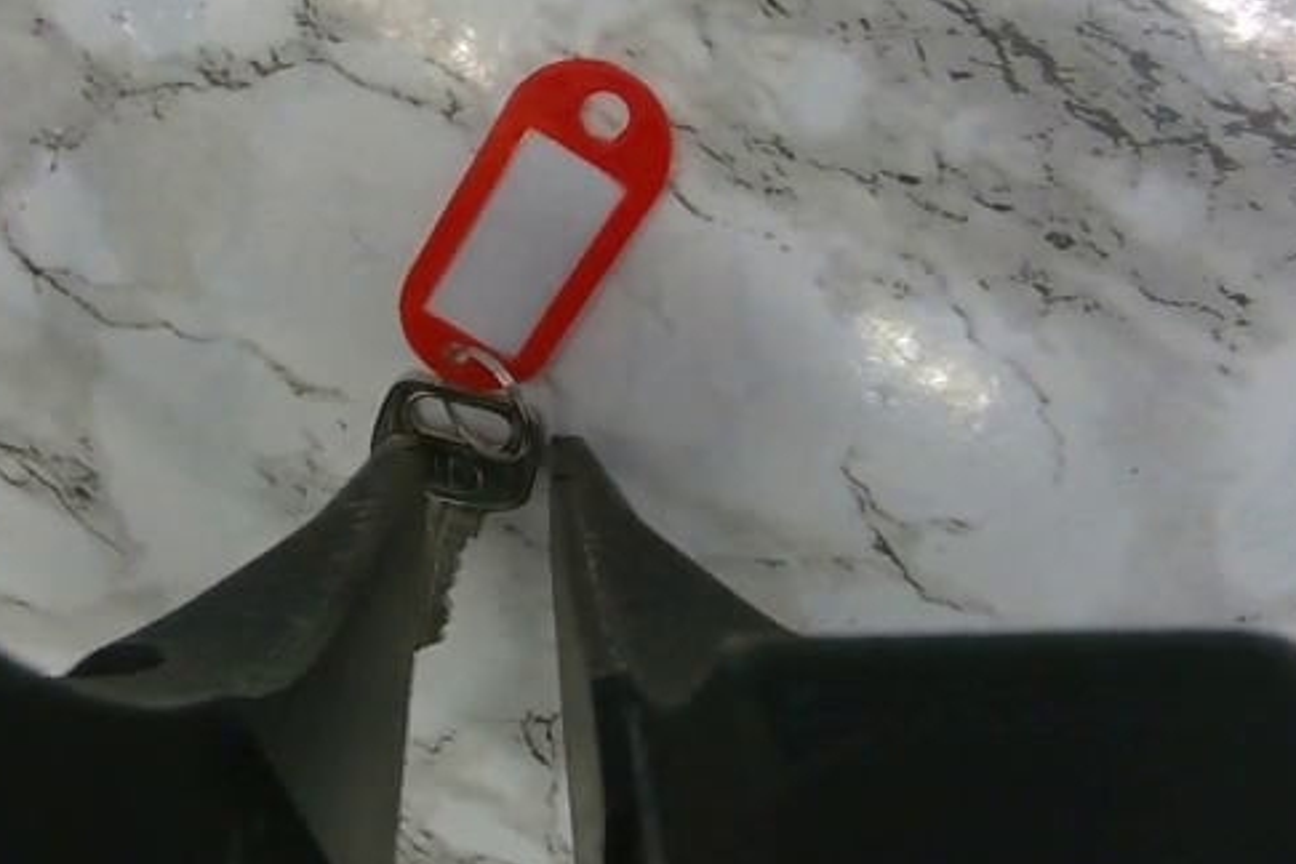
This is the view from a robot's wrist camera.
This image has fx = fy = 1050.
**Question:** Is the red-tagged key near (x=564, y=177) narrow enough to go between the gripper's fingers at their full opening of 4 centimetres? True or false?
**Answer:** True

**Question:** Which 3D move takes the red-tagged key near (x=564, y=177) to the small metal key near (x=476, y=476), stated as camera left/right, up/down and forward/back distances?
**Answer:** Left 1.2 centimetres, down 4.1 centimetres and forward 1.9 centimetres

